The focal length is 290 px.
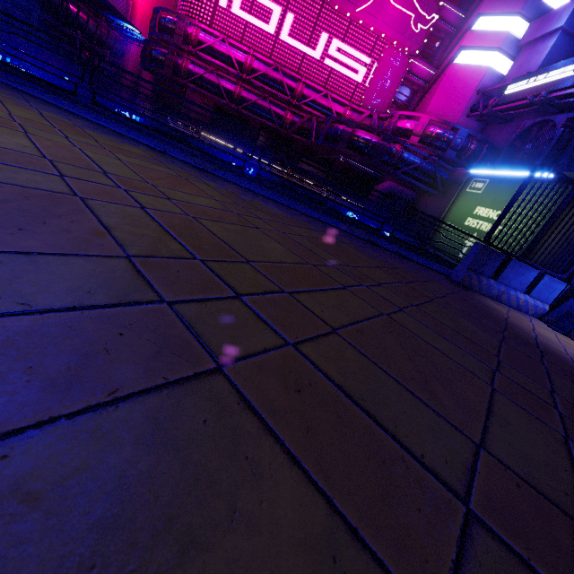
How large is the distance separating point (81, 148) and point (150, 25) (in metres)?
35.3

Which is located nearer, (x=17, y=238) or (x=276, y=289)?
(x=17, y=238)

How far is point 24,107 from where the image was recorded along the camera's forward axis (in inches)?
161

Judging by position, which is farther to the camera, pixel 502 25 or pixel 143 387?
pixel 502 25

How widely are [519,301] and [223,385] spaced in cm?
814

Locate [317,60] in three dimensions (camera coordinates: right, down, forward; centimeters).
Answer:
(283, -2133, 2703)

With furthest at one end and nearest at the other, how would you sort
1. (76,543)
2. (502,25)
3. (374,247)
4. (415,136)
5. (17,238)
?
(502,25), (415,136), (374,247), (17,238), (76,543)

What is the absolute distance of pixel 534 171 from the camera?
577cm

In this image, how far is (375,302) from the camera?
266 centimetres

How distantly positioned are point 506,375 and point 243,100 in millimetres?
30934

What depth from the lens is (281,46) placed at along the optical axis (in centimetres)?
2650

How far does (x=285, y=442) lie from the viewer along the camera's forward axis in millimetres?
913

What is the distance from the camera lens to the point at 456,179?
2134cm

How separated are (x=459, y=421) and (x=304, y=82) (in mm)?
32437

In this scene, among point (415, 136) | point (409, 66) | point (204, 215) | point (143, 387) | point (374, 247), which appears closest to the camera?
point (143, 387)

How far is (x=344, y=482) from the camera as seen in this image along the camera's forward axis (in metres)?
0.87

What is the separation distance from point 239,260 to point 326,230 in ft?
12.4

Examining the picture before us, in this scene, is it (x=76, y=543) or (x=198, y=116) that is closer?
(x=76, y=543)

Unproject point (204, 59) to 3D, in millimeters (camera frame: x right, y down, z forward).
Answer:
(-7705, -21117, 26656)

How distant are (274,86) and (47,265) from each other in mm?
31841

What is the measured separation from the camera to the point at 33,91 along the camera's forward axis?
7.00 m

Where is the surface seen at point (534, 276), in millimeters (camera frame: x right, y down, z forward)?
(5724, -238, 6625)

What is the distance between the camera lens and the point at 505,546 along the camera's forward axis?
35.7 inches
